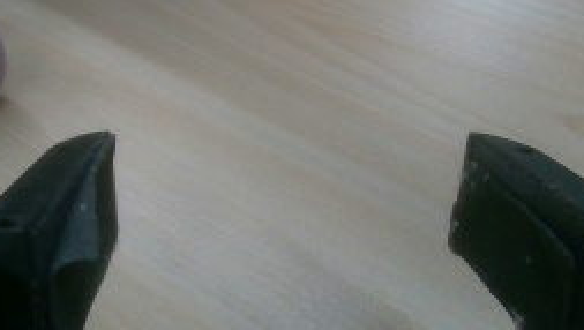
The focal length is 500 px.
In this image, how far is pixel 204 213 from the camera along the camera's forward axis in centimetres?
14.9

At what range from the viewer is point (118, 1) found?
0.200m

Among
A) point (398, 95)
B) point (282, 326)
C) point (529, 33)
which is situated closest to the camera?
point (282, 326)

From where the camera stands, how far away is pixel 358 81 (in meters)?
0.181

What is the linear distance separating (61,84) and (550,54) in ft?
0.594

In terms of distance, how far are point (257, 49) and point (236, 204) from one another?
6.7 centimetres

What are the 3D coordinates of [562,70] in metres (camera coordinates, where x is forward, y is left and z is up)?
(0.190, -0.097, 0.035)

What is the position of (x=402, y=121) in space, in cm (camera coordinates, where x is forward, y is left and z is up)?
(17.2, -3.7, 1.5)

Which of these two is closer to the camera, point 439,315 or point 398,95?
point 439,315

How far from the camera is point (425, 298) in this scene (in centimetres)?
13.9

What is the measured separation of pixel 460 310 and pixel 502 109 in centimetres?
7.4

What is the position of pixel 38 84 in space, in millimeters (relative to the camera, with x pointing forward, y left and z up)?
(173, 93, 29)

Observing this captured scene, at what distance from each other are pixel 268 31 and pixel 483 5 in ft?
0.291

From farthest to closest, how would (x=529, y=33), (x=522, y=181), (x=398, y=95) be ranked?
(x=529, y=33) → (x=398, y=95) → (x=522, y=181)

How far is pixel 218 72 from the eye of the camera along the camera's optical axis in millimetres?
180

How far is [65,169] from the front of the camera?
3.06 inches

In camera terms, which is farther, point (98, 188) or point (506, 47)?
point (506, 47)

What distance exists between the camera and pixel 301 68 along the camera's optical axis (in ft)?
0.603

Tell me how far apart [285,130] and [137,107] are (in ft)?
0.171

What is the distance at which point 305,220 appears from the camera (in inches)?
5.88

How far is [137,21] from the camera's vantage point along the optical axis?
0.194m

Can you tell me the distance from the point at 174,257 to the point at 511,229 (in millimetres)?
90

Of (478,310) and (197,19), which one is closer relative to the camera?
(478,310)
